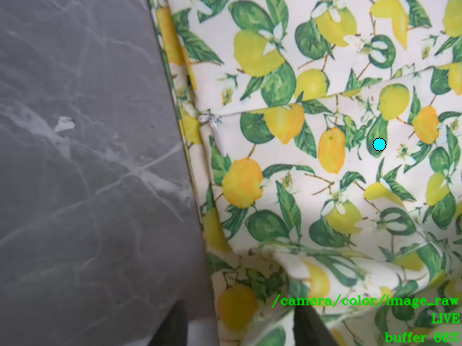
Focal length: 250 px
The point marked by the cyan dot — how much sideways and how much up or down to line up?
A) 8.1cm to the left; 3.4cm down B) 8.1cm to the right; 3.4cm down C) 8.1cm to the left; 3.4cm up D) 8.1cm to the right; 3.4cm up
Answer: D) 8.1cm to the right; 3.4cm up
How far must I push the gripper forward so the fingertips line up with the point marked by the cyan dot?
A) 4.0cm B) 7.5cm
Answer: B) 7.5cm
